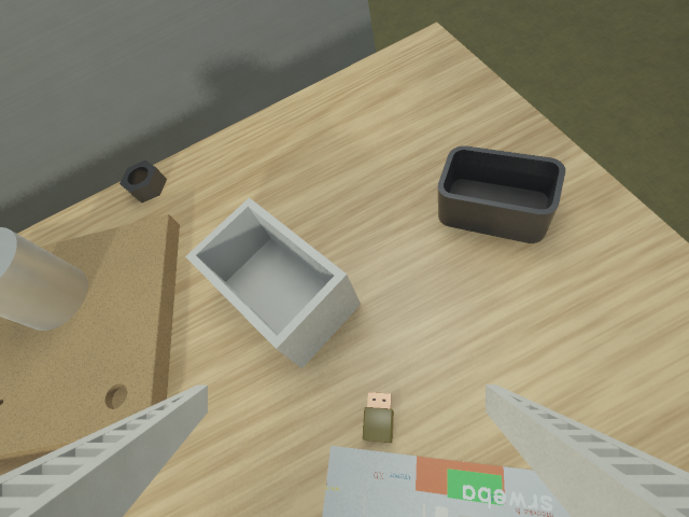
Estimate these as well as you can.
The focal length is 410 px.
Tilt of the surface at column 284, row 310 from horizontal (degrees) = 0°
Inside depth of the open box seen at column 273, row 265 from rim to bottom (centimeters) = 4.4 cm
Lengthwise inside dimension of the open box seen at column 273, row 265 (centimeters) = 8.6 cm
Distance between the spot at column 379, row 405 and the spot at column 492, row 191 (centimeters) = 17.3 cm
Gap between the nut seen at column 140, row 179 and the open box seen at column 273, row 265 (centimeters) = 12.2 cm
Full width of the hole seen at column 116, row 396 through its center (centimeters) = 1.6 cm
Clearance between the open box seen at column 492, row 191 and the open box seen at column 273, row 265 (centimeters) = 8.5 cm
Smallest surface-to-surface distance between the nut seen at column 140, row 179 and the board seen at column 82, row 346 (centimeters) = 3.5 cm
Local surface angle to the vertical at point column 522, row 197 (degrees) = 90°
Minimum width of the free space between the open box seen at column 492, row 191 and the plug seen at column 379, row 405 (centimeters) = 12.6 cm
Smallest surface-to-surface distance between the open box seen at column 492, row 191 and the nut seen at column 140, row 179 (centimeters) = 25.2 cm
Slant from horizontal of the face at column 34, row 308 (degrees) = 90°
